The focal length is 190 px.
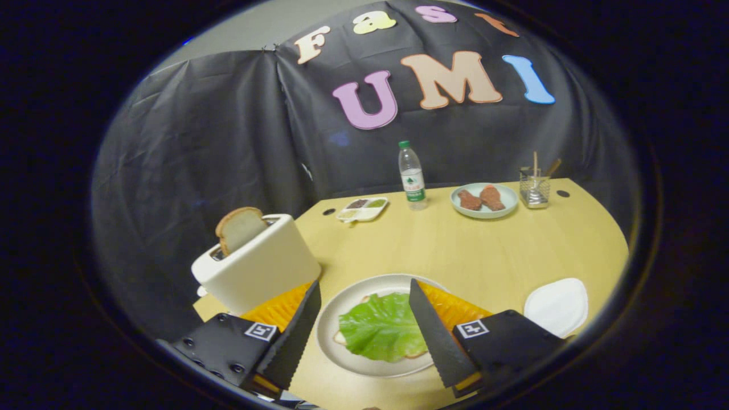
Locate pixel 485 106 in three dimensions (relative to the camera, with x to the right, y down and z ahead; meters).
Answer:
(0.494, -0.519, 0.557)

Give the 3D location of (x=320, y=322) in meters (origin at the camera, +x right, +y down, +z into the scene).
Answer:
(-0.078, 0.198, 0.237)

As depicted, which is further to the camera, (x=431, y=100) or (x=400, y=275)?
(x=431, y=100)

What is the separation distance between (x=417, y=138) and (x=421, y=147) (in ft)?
0.167

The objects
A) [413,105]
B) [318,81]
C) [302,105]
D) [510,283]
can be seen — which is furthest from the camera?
[302,105]

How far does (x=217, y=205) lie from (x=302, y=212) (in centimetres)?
51.4

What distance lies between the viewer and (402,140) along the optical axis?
2.697 ft

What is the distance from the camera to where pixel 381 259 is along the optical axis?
1.351ft

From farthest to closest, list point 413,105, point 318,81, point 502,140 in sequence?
1. point 318,81
2. point 413,105
3. point 502,140

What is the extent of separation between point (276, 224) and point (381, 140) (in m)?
0.738

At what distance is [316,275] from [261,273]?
14.9 cm

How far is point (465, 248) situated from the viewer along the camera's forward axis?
0.364 m

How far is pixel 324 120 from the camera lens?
0.904 metres

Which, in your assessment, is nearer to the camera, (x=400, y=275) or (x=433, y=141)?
(x=400, y=275)

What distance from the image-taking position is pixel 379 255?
1.410 feet

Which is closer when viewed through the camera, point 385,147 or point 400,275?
point 400,275

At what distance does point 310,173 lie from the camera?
1.049m

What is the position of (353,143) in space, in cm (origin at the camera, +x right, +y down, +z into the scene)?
(-8.8, -41.6, 92.5)

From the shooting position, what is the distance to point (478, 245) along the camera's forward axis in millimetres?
359

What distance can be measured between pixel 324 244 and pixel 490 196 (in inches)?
21.35

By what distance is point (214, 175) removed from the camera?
1.993 ft

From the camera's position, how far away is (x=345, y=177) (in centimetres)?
102.7

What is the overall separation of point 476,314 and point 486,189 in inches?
22.87
